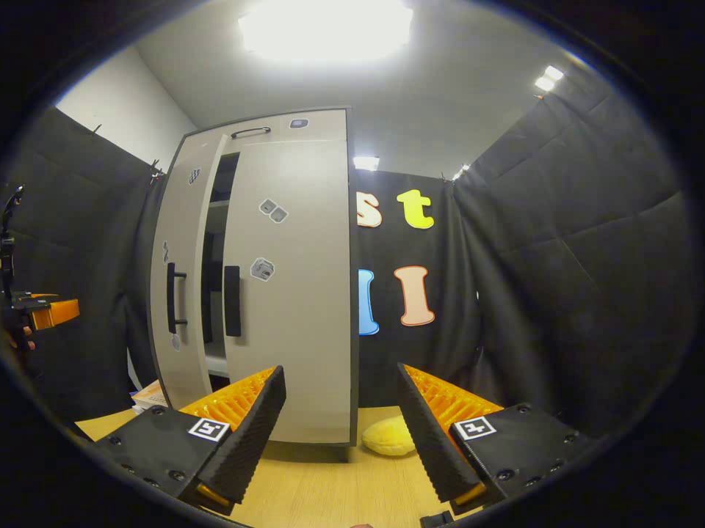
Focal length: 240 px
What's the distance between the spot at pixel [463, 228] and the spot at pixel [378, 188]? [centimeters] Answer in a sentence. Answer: The estimated distance from the spot at pixel [378, 188] to the spot at pixel [463, 228] is 52.5 centimeters.
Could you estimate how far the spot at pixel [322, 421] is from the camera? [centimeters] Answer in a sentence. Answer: Seen from the camera, the spot at pixel [322, 421] lies at a depth of 38.9 centimeters.
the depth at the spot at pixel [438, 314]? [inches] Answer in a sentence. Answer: The camera is separated from the spot at pixel [438, 314] by 41.0 inches.
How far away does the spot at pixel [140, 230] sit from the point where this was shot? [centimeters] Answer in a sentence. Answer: The spot at pixel [140, 230] lies at roughly 91.3 centimeters from the camera.
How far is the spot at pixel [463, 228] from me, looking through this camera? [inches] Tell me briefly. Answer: The spot at pixel [463, 228] sits 46.4 inches from the camera.
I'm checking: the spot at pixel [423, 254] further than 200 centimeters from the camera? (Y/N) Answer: N.
